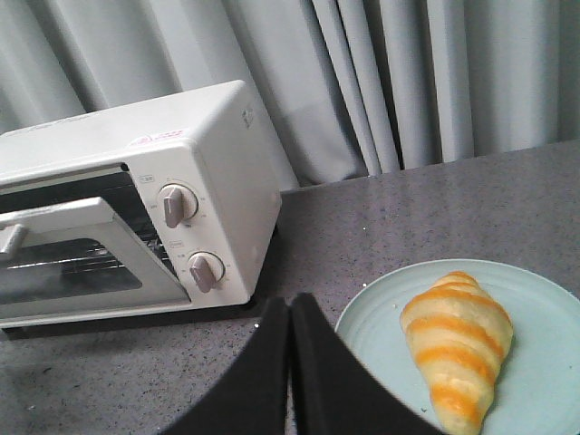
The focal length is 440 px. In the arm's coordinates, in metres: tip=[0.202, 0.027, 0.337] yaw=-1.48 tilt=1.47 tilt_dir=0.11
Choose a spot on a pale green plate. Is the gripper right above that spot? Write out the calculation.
Pale green plate: pixel (536, 402)
Going straight down, the gripper lands: below the image
Offset right in the image ~ 0.113 m
Offset up in the image ~ 0.126 m
Image right, in the arm's axes = (cos(yaw), sin(yaw)) = (cos(-1.48), sin(-1.48)) = (0.091, -0.996)
Image up, in the arm's axes = (-sin(yaw), cos(yaw)) = (0.996, 0.091)
Move = offset right * image right + offset up * image up = 0.113 * (0.091, -0.996) + 0.126 * (0.996, 0.091) = (0.136, -0.101) m
Target = tip + move = (0.202, 0.027) + (0.136, -0.101) = (0.338, -0.074) m
Length of the move = sqrt(0.136**2 + (-0.101)**2) = 0.169 m
Lined up (within 0.02 m)? 0.169 >= 0.02, so no
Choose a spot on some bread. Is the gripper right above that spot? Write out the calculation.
Bread: pixel (458, 330)
Going straight down, the gripper lands: below the image
Offset right in the image ~ 0.077 m
Offset up in the image ~ 0.164 m
Image right, in the arm's axes = (cos(yaw), sin(yaw)) = (cos(-1.48), sin(-1.48)) = (0.091, -0.996)
Image up, in the arm's axes = (-sin(yaw), cos(yaw)) = (0.996, 0.091)
Move = offset right * image right + offset up * image up = 0.077 * (0.091, -0.996) + 0.164 * (0.996, 0.091) = (0.170, -0.062) m
Target = tip + move = (0.202, 0.027) + (0.170, -0.062) = (0.372, -0.035) m
Length of the move = sqrt(0.170**2 + (-0.062)**2) = 0.181 m
Lined up (within 0.02 m)? 0.181 >= 0.02, so no
